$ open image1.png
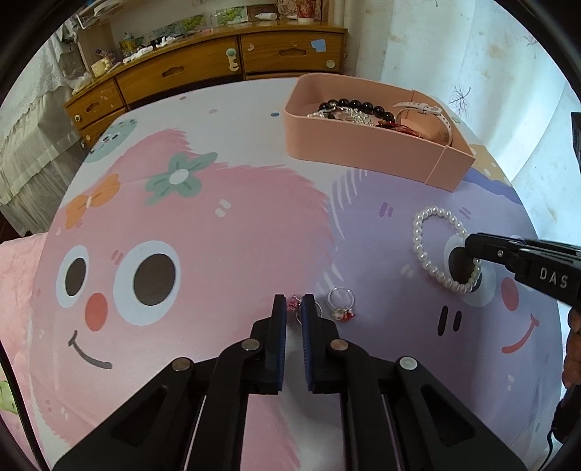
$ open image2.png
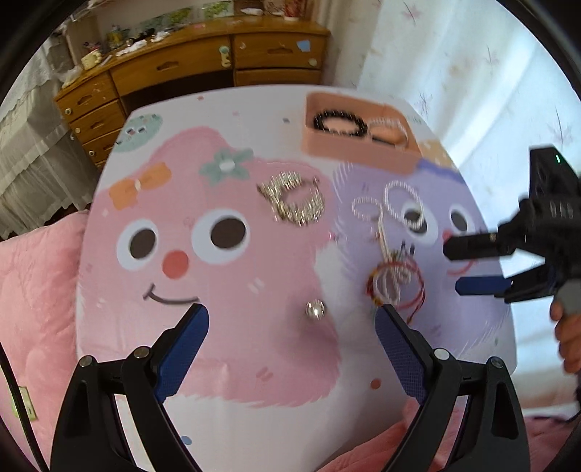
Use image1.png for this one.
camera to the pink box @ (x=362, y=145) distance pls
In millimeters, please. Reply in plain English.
Roughly 167mm.
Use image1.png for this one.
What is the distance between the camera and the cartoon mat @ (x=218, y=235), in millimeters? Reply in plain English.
It's 160mm away.
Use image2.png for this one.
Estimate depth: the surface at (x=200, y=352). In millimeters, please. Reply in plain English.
Roughly 194mm.
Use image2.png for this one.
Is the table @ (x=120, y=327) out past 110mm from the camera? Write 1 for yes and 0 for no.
1
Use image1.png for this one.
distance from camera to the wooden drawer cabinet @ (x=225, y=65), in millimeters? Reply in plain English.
The camera is 545mm from the wooden drawer cabinet @ (x=225, y=65).
